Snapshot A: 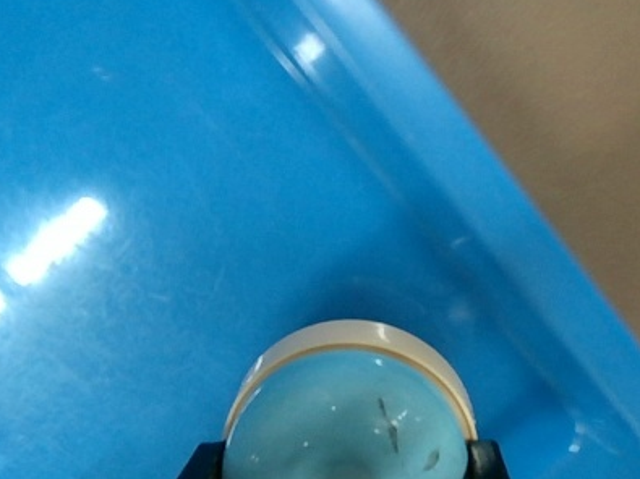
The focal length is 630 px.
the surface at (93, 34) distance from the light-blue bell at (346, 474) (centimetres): 12.1
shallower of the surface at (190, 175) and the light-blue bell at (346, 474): light-blue bell at (346, 474)
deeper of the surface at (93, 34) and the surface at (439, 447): surface at (93, 34)
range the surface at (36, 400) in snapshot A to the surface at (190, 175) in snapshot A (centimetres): 7.8
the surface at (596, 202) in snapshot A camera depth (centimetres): 16.5
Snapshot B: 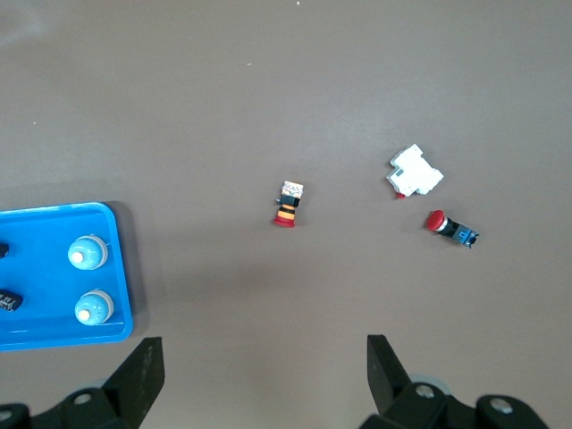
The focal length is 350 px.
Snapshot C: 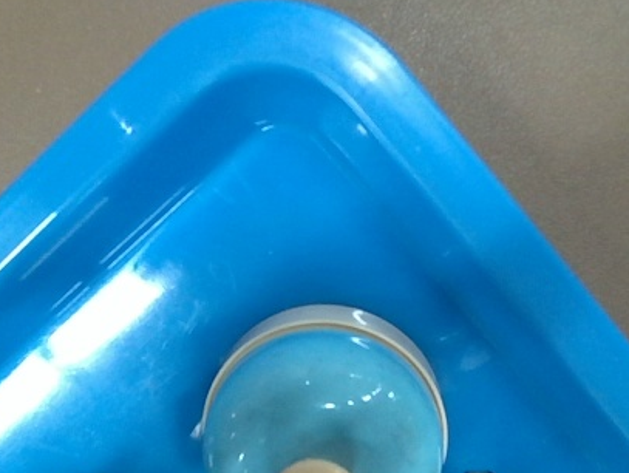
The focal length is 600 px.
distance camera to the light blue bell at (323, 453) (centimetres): 12.7
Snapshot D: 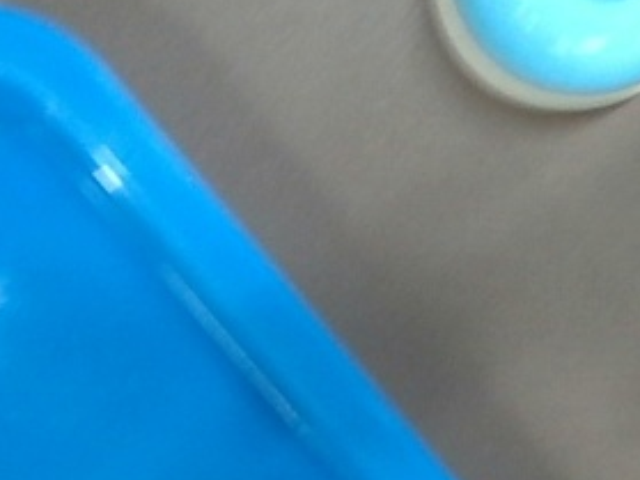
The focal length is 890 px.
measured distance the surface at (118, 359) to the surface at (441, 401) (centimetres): 8.1
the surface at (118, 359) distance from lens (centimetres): 21.5
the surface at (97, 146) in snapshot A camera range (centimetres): 16.7
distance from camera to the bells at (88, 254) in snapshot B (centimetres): 60.6
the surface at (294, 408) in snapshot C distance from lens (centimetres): 12.9
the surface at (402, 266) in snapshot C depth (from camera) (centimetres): 15.5
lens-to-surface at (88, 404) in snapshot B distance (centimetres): 10.0
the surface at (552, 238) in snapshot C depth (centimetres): 15.5
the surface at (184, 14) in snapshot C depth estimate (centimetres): 15.5
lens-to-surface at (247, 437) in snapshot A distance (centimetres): 13.6
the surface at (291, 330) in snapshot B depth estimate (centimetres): 64.9
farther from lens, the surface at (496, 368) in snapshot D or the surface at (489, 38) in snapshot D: surface at (496, 368) in snapshot D
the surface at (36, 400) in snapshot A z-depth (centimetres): 18.3
